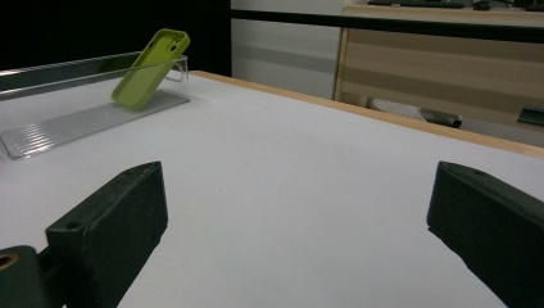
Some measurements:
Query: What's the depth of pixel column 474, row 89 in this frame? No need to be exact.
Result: Approximately 120 centimeters.
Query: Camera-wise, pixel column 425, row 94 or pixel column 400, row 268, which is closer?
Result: Pixel column 400, row 268 is closer to the camera.
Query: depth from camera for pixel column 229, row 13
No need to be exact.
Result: Maybe 138 centimeters.
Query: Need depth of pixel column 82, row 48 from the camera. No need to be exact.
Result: Roughly 104 centimeters.
